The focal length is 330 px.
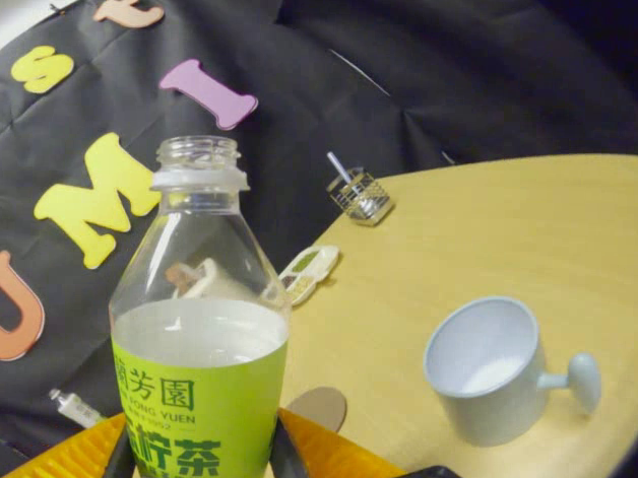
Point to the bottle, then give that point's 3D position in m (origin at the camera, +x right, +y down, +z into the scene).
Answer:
[200,347], at (-0.029, 0.032, 0.076)

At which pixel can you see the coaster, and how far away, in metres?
(319, 407), 0.303 metres

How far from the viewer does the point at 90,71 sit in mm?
695

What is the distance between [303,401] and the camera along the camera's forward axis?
0.327 m

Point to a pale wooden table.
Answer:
[520, 235]

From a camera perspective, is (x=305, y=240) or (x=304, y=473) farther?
(x=305, y=240)

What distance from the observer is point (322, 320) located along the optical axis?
0.467 metres

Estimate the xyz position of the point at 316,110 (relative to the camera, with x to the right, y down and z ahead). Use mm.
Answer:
(24, -439, 913)

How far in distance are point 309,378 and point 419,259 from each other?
22.8 centimetres

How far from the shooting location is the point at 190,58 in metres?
0.800

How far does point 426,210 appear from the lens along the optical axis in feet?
1.802

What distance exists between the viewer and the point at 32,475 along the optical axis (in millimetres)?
40

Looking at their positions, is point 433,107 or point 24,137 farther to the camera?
point 433,107

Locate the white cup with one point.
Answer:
(485, 367)

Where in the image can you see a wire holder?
[361,196]

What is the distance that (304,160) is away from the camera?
2.913 feet

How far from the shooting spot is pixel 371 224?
655 mm

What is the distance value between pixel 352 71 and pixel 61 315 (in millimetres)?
1215

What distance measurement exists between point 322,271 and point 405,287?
0.209 m

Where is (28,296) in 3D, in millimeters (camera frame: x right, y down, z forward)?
(-728, 152, 580)

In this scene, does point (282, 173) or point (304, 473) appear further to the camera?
point (282, 173)

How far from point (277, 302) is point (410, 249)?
40.7 cm
